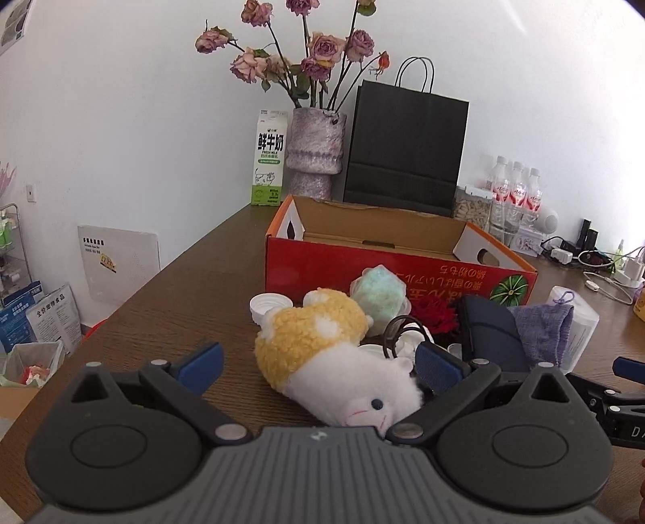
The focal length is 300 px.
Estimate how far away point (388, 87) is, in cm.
57.6
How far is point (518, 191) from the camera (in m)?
0.671
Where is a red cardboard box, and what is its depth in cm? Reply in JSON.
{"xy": [319, 244], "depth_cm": 28.9}
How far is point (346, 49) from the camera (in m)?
0.486
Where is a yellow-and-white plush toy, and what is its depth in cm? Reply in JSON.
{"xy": [310, 357], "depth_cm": 17.7}
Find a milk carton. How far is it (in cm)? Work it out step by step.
Location: (272, 122)
Endpoints: (254, 156), (284, 159)
Apparent size = √((284 - 254)² + (159 - 156)²) = 30 px
Physical size ≈ 6.9 cm
Distance from the camera = focal length · physical size / apparent size = 300 · 6.9 / 30 = 69.0 cm
